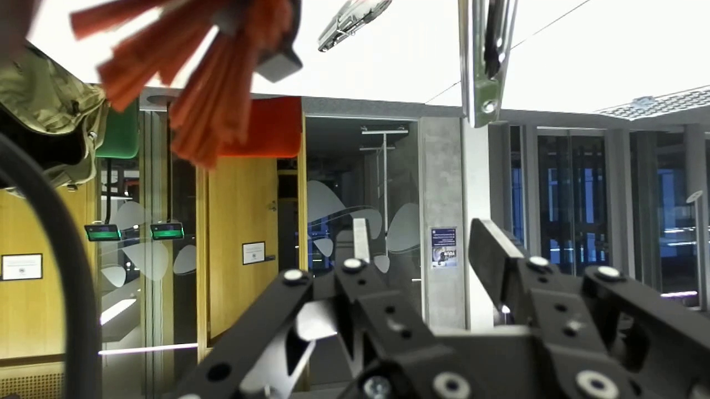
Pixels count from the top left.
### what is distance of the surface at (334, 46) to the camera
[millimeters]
about 570 millimeters

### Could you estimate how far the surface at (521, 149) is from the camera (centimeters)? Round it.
about 468 centimeters

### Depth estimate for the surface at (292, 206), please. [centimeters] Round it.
about 475 centimeters

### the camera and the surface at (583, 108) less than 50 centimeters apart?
no

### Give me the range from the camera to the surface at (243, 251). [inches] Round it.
about 166 inches

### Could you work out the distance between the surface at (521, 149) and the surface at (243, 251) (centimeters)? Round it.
about 353 centimeters

